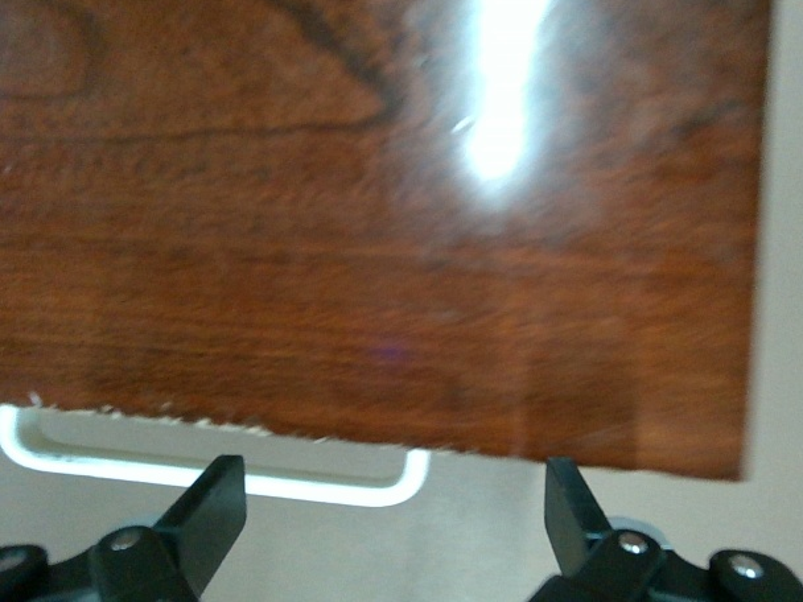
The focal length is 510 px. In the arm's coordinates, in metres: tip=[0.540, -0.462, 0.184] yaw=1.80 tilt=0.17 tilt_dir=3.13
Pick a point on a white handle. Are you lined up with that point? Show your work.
White handle: pixel (24, 444)
Going straight down, the gripper lands at: (397, 449)
Error right in the image ≈ -0.155 m
Error up in the image ≈ 0.005 m
Image right, in the arm's axes = (cos(yaw), sin(yaw)) = (cos(1.80), sin(1.80)) = (-0.227, 0.974)
Image up, in the arm's axes = (-sin(yaw), cos(yaw)) = (-0.974, -0.227)
Move = error right · image right + error up · image up = -0.155 · (-0.227, 0.974) + 0.005 · (-0.974, -0.227) = (0.030, -0.152) m
New position = tip + move = (0.540, -0.462) + (0.030, -0.152) = (0.570, -0.614) m
Distance to move = √(0.030² + (-0.152)²) = 0.155 m
Lined up (within 0.02 m)? 0.155 ≥ 0.02, so no
